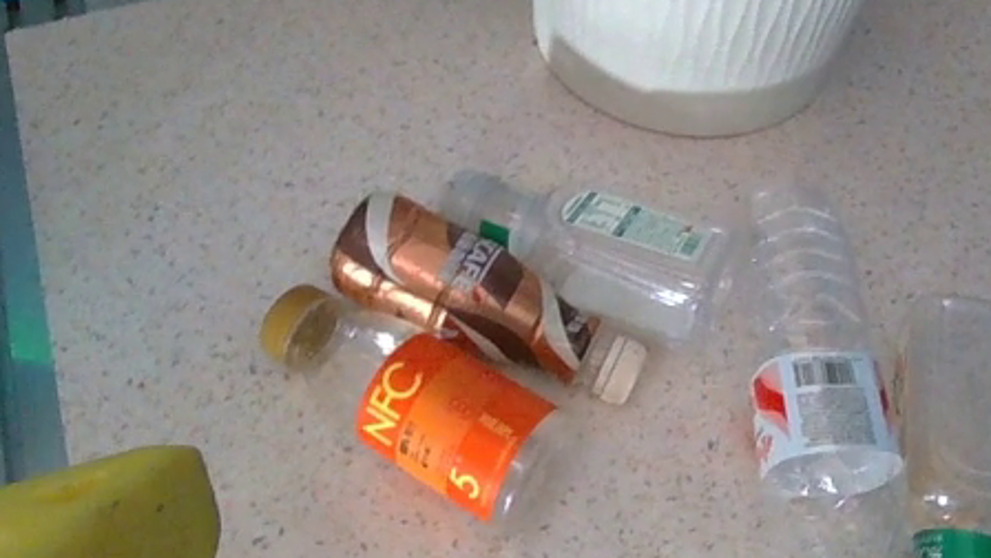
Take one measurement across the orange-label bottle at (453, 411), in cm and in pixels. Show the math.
Physical span ≈ 5.4 cm
Opposite edges: (416, 474), (481, 364)
Apparent span = sqrt((481 - 416)^2 + (474 - 364)^2) = 128 px
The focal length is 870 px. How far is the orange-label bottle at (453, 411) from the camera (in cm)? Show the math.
Depth = focal length * physical span / apparent span = 870 * 5.4 / 128 = 36.7 cm
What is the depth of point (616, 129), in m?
0.570
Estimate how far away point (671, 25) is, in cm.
49.2
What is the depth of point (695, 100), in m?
0.540
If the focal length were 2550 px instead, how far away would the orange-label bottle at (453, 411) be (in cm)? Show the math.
Depth = focal length * physical span / apparent span = 2550 * 5.4 / 128 = 107.6 cm
